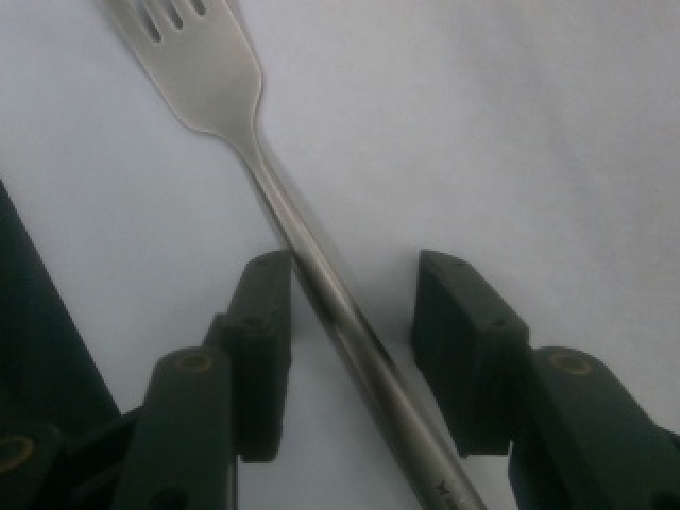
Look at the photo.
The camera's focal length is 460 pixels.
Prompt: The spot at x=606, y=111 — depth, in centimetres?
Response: Roughly 11.1 cm from the viewpoint.

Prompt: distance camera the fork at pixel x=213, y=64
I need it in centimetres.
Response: 10.4 cm, roughly.

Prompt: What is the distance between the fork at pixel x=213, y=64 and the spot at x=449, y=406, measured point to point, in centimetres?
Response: Roughly 8.7 cm in a straight line.

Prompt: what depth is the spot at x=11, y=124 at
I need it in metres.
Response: Roughly 0.106 m.

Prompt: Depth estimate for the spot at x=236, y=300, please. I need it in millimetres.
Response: Approximately 77 mm.

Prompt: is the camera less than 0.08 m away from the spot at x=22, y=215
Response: No.

